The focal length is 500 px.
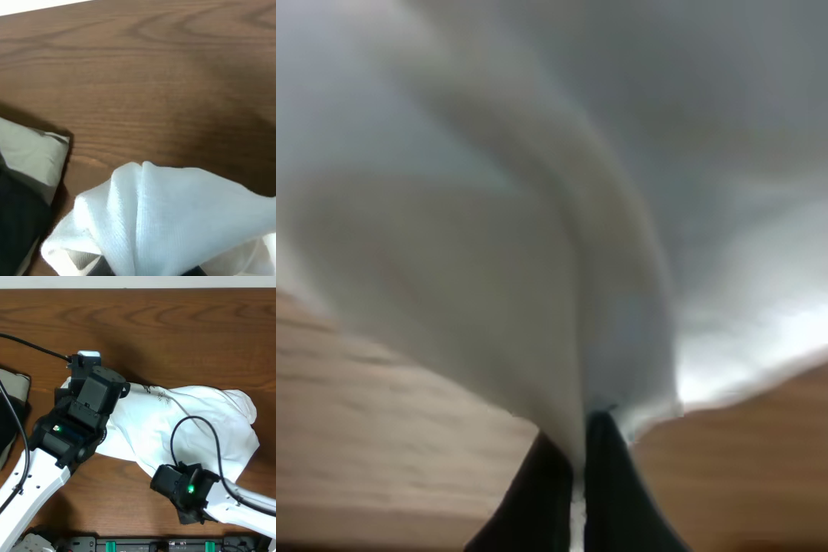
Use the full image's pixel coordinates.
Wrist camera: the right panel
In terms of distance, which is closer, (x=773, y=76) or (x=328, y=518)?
(x=773, y=76)

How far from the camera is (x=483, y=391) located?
10.7 centimetres

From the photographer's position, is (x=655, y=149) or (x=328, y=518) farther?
(x=328, y=518)

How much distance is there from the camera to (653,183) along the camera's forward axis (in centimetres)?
9.0

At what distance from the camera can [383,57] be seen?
78 millimetres

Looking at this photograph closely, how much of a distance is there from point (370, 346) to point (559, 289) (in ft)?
0.129

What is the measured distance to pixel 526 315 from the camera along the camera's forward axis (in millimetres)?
99

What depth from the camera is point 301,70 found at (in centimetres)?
7.9

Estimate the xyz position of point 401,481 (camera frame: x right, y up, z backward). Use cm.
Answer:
(-3.5, -4.8, -11.7)

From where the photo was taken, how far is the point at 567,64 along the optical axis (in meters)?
0.080

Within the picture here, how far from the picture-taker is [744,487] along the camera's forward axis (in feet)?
0.418

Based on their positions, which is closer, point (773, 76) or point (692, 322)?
point (773, 76)

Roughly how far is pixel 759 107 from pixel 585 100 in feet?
0.101

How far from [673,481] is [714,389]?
0.099ft

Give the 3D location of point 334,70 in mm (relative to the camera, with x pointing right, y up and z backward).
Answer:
(-34, 32, -79)

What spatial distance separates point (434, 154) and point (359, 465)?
0.074 m

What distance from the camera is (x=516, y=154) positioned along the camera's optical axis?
8.6 cm
